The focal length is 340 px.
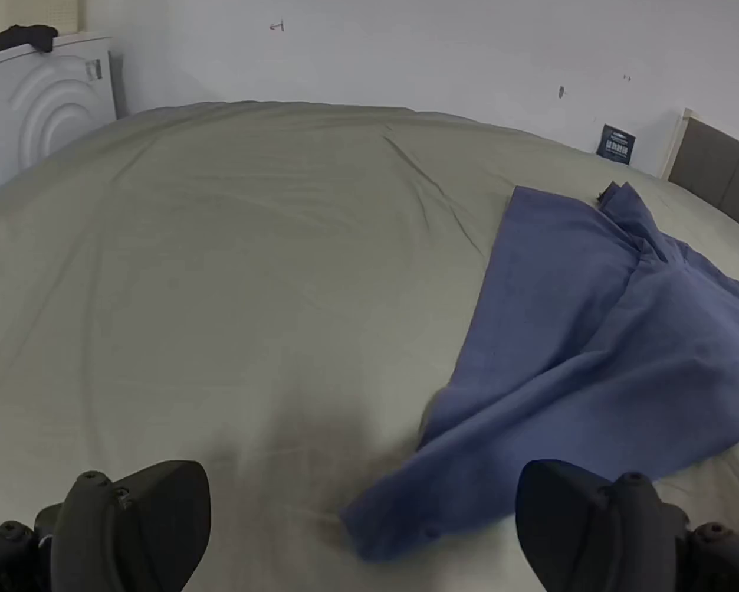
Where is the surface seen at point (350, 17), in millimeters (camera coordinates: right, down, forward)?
(-57, -884, 825)

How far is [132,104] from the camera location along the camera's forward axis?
956 mm

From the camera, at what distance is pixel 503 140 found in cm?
71.6

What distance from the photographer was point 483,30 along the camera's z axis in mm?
831

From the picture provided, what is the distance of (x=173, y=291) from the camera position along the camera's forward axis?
0.216 m

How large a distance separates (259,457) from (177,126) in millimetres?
764

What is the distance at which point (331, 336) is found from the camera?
0.201m

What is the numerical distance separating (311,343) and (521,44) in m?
1.217

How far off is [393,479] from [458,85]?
46.24 inches

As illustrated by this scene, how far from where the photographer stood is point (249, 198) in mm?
334

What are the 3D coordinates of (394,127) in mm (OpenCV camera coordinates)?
(53, -357, 655)

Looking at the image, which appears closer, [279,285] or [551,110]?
[279,285]

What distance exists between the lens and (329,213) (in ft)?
1.041

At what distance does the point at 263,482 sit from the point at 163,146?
1.955ft

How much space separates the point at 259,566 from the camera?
102 mm

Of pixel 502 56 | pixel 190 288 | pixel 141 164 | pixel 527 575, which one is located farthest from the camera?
pixel 502 56

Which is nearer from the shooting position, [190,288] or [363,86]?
[190,288]

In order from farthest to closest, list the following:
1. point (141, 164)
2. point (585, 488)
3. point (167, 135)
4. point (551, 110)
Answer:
point (551, 110)
point (167, 135)
point (141, 164)
point (585, 488)

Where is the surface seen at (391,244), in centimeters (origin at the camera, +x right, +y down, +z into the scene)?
(1.9, -4.4, 28.4)

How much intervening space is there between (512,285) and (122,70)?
1.493m

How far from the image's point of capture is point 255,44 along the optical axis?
87.1 centimetres

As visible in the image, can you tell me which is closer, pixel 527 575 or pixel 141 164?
pixel 527 575

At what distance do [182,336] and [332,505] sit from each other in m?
0.135
